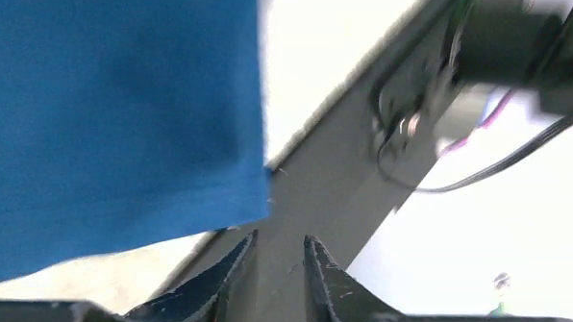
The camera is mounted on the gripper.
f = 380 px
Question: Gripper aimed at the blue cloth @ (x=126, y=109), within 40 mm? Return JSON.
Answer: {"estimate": false}

